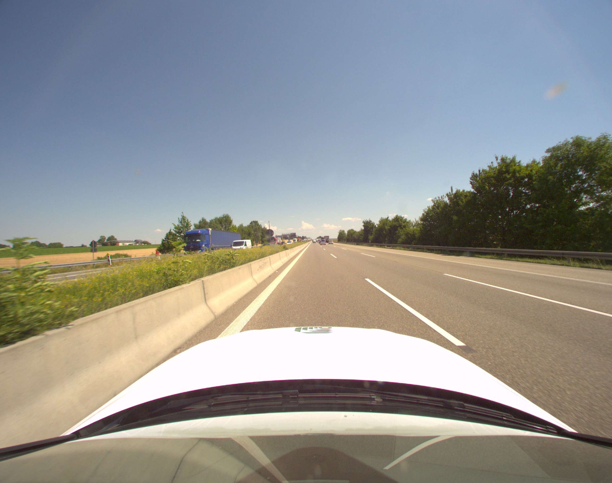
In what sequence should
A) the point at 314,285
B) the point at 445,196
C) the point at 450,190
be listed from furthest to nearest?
the point at 445,196
the point at 450,190
the point at 314,285

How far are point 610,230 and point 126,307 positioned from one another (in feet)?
71.8

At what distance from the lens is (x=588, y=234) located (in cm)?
1462

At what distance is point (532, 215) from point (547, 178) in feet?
9.26

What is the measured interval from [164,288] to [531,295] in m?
8.62

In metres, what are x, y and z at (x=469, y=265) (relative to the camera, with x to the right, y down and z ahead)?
(9.18, 1.43, 13.17)

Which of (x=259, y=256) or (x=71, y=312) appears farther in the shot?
(x=259, y=256)

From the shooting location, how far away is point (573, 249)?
1461 centimetres

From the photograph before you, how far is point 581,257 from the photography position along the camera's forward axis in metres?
11.8

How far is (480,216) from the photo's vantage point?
23.0 m

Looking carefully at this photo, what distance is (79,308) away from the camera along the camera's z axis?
7.03 feet

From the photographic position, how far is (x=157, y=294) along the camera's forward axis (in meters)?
3.28

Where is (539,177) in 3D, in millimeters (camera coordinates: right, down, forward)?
(17704, -4771, 17688)

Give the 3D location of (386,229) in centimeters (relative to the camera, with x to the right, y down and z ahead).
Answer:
(1796, -243, 5378)

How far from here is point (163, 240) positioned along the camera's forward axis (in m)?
40.9

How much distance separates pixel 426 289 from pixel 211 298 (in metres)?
6.01

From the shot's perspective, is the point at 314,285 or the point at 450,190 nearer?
the point at 314,285

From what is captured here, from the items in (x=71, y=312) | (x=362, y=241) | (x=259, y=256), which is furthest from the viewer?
(x=362, y=241)

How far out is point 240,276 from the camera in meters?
6.84

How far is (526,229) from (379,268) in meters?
14.8

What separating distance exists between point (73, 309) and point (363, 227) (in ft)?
237

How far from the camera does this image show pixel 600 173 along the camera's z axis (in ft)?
44.8

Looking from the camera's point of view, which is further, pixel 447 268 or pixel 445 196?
pixel 445 196
